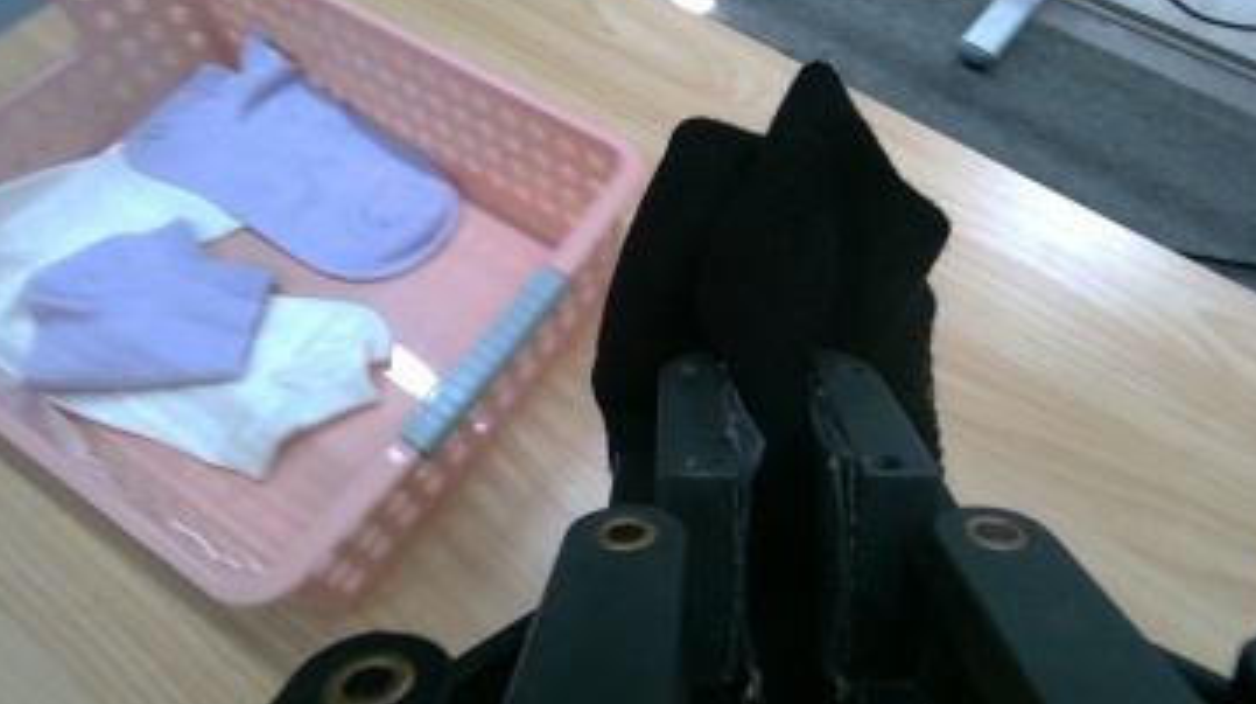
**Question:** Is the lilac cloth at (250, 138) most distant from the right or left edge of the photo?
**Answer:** Right.

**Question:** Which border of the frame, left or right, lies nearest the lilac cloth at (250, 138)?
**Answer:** Left.

